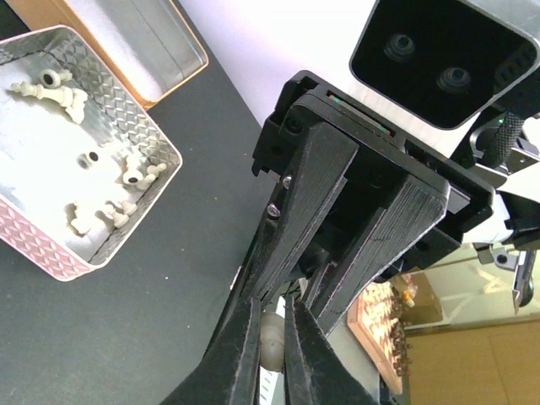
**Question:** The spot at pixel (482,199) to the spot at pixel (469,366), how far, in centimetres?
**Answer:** About 370.3 centimetres, straight-line.

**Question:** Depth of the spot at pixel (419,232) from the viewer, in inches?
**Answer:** Maybe 4.6 inches.

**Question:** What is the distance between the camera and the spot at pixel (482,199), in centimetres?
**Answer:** Maybe 13.9 centimetres.

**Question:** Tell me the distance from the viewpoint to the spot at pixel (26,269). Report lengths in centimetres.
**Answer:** I'd say 26.0 centimetres.

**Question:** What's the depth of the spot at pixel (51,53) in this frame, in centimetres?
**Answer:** Approximately 33.0 centimetres.

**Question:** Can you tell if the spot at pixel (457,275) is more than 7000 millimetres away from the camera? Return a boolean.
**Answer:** false

